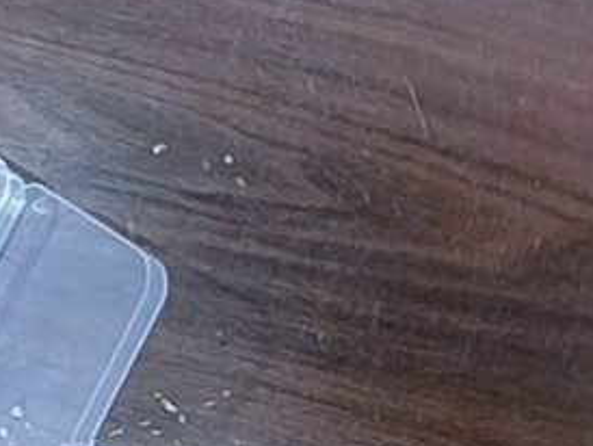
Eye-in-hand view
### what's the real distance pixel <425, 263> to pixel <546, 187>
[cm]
4.1 cm

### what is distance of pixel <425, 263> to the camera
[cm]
19.9 cm

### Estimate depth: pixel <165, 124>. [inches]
8.5 in

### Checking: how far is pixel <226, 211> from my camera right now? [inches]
8.2 in

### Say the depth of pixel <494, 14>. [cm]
21.0 cm

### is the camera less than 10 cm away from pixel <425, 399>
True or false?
false

